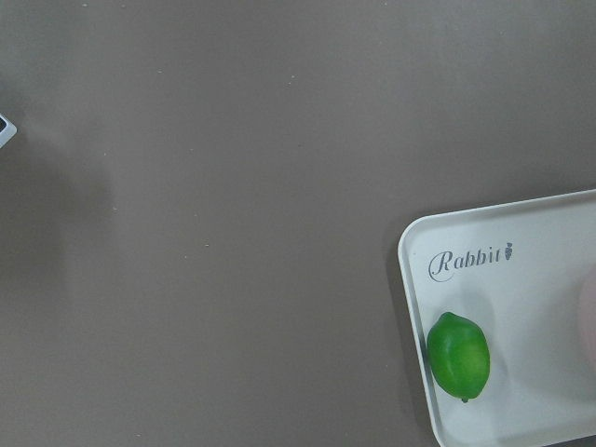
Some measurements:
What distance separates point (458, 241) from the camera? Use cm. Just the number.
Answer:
41.8
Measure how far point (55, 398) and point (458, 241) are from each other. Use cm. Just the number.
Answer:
39.2
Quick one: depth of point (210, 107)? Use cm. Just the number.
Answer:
41.9
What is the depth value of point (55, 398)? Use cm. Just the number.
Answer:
37.5
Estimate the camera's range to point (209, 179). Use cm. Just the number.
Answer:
41.0
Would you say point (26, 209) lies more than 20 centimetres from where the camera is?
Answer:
Yes
